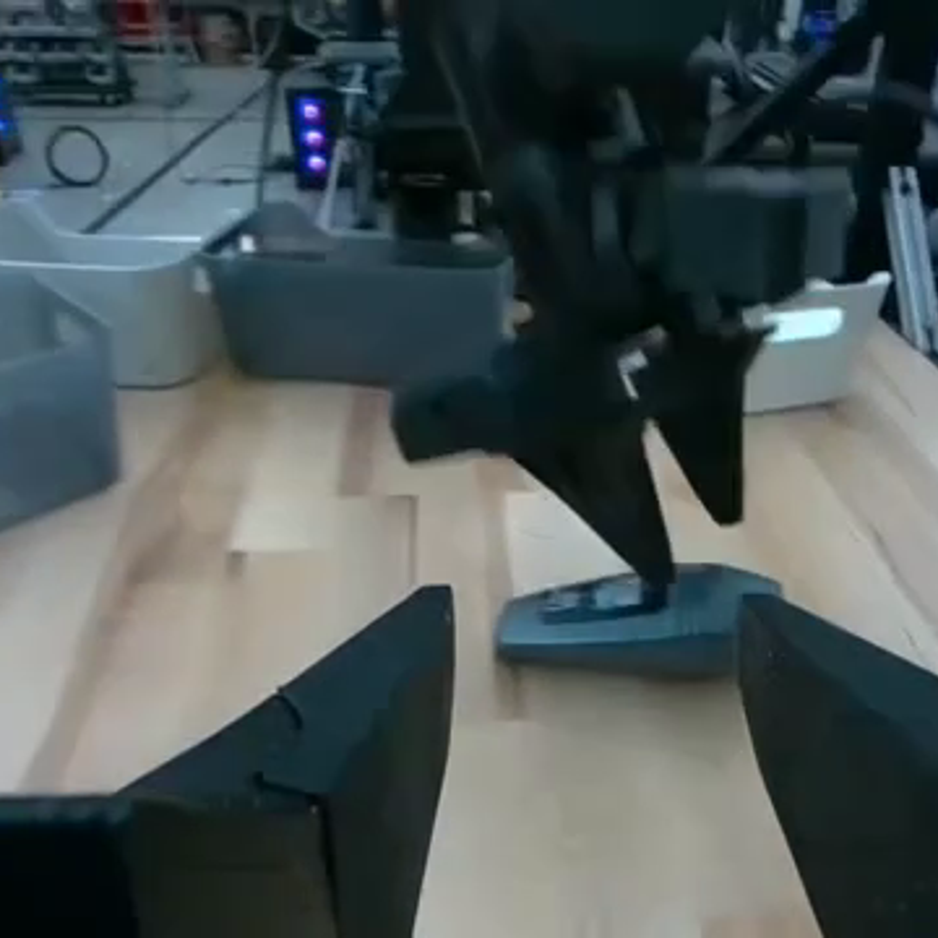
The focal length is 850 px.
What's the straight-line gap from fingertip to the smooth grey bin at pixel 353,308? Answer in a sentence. Right now, the smooth grey bin at pixel 353,308 is 42.8 cm from the gripper tips.
